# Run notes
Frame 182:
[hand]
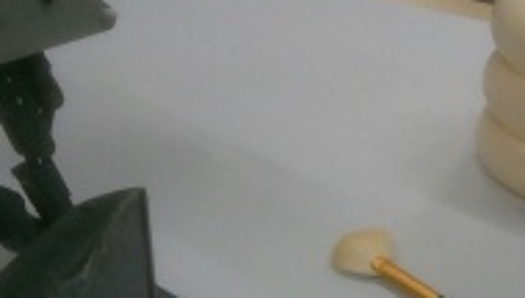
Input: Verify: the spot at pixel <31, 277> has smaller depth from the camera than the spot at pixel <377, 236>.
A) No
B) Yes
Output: B
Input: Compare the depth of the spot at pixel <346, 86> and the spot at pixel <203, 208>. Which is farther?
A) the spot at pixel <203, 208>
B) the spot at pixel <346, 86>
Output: B
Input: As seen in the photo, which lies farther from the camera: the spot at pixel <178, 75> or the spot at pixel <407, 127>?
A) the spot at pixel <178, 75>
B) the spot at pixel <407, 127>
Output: A
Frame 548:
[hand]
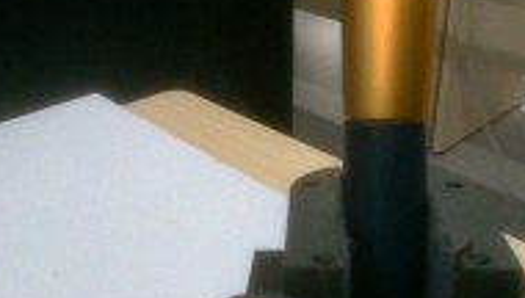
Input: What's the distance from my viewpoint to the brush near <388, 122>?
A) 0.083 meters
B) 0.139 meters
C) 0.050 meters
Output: A
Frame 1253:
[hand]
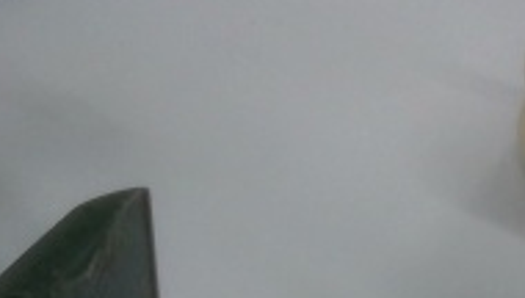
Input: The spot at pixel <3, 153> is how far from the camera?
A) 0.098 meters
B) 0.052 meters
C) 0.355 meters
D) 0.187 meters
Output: C
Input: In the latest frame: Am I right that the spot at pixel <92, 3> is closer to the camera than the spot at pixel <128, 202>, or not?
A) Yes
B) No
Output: B
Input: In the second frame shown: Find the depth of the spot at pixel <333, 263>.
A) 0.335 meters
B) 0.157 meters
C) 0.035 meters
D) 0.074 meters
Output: D
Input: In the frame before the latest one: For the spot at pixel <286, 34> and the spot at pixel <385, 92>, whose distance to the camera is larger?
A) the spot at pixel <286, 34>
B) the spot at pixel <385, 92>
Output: A
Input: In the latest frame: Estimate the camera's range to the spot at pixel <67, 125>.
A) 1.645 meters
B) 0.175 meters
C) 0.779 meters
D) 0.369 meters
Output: D
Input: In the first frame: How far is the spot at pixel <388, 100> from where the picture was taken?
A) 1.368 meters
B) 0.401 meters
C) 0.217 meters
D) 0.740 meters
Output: B
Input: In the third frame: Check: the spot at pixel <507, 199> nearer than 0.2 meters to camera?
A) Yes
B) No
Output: B
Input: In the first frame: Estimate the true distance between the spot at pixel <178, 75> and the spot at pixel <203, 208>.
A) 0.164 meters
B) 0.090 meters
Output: A
